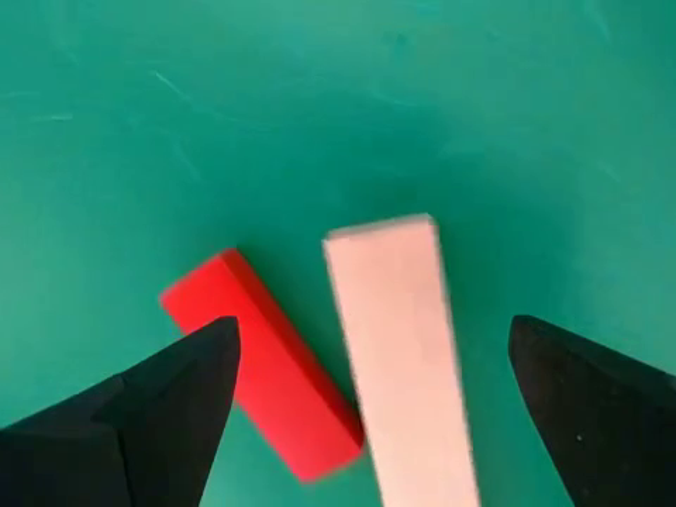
how much to move the arm left or right and up or down so it lines up with the red block at pixel column 303, row 416
A rough figure will do.

left: 18 mm, down: 41 mm

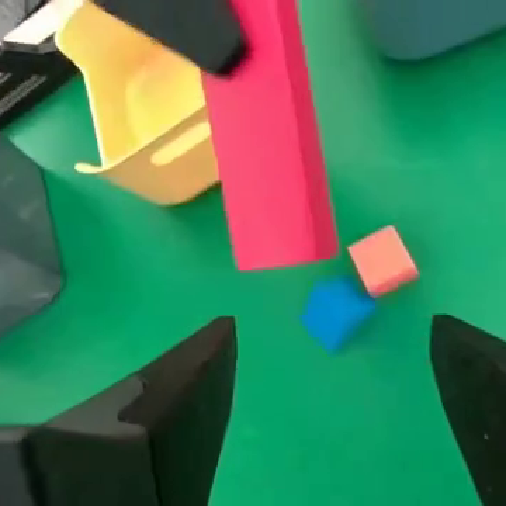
how much to move the arm left or right and up or down so it lines up with the red block at pixel column 264, row 132
A rough figure will do.

left: 16 mm, up: 44 mm

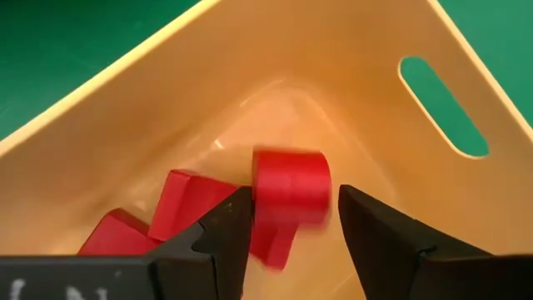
how much to move the arm left or right and up or down so it lines up with the red block at pixel column 119, row 237
A rough figure will do.

left: 71 mm, down: 15 mm

